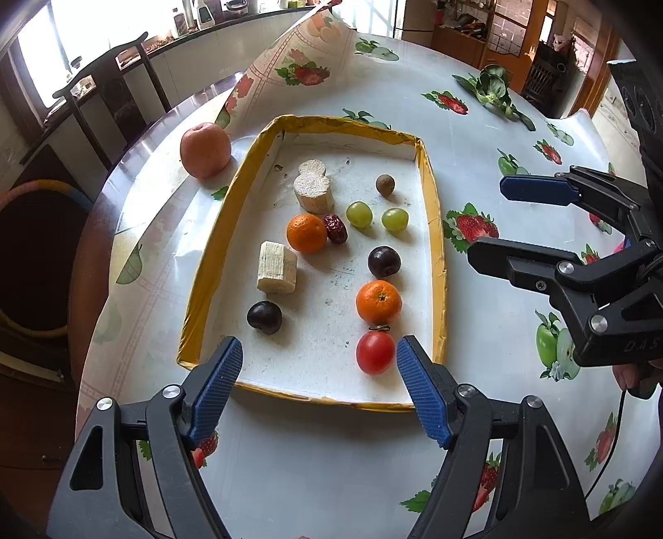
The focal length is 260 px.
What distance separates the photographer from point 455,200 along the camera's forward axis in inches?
10.64

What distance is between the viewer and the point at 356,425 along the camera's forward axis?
0.167m

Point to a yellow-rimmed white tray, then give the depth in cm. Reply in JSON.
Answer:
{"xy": [435, 216], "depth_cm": 21.4}

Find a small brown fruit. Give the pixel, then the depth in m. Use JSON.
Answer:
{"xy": [384, 183], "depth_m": 0.256}

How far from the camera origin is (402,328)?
0.662 ft

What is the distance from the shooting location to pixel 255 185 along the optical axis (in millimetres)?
258

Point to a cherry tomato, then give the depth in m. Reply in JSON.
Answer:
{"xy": [375, 353], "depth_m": 0.169}

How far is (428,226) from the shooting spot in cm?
24.7

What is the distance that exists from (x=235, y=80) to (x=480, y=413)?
0.783m

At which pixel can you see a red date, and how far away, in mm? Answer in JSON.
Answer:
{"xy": [336, 228], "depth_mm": 226}

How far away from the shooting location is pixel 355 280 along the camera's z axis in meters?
0.224

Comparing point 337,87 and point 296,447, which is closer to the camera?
point 296,447

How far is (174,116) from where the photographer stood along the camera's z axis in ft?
1.501

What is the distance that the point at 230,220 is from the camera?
0.713 ft

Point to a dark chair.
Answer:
(104, 83)

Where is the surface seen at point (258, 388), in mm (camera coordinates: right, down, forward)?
(-37, 71, 143)

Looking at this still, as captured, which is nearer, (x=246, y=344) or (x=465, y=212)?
(x=246, y=344)

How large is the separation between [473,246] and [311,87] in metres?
0.386

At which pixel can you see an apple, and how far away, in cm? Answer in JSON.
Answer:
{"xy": [205, 150], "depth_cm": 25.8}

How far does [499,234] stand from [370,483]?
0.293 meters

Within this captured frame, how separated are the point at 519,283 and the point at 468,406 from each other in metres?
0.055

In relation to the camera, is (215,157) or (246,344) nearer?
(246,344)

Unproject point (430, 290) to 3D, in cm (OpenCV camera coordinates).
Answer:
(10.2, 1.6, 21.6)
